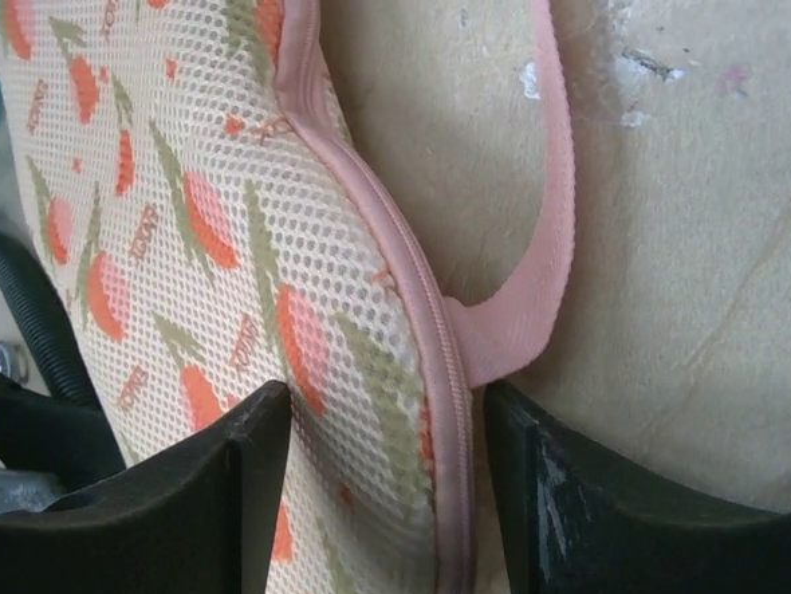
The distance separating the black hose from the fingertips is twenty-nine centimetres.
